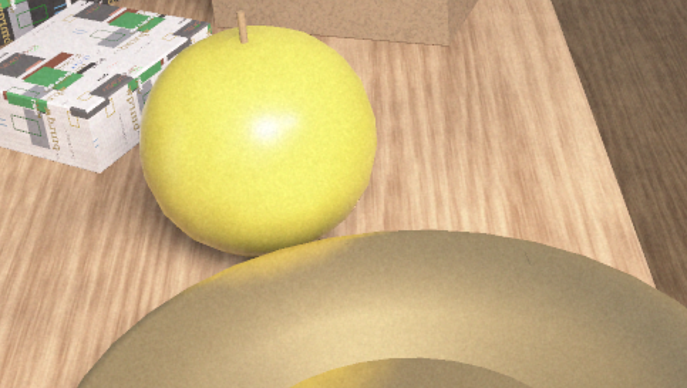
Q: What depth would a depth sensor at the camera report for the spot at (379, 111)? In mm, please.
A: 491 mm
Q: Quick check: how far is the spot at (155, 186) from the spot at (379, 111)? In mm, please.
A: 127 mm
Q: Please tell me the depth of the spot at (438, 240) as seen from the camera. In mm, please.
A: 378 mm
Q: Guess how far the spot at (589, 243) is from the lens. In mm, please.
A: 407 mm
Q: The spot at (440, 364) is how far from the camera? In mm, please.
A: 357 mm
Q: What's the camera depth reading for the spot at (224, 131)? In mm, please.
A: 371 mm
